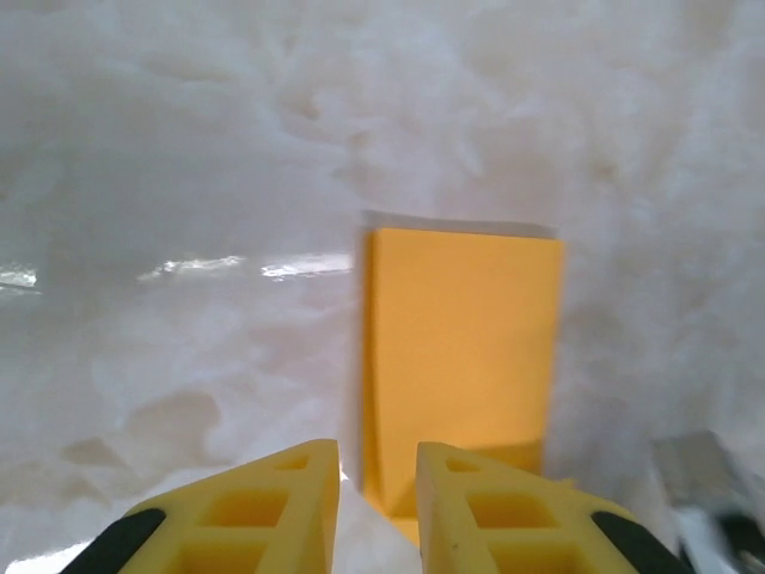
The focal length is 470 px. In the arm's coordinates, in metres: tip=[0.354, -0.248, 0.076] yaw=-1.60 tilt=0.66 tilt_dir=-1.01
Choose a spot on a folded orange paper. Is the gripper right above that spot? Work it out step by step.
Folded orange paper: pixel (460, 359)
Going straight down, the gripper lands at: (267, 380)
Error right in the image ≈ 0.078 m
Error up in the image ≈ -0.003 m
Image right, in the arm's axes = (cos(yaw), sin(yaw)) = (cos(-1.60), sin(-1.60)) = (-0.029, -1.000)
Image up, in the arm's axes = (-sin(yaw), cos(yaw)) = (1.000, -0.029)
Move = error right × image right + error up × image up = 0.078 × (-0.029, -1.000) + (-0.003) × (1.000, -0.029) = (-0.005, -0.078) m
Goal = tip + move = (0.354, -0.248) + (-0.005, -0.078) = (0.349, -0.326) m
Distance to move = √((-0.005)² + (-0.078)²) = 0.078 m
Lined up (within 0.02 m)? 0.078 ≥ 0.02, so no
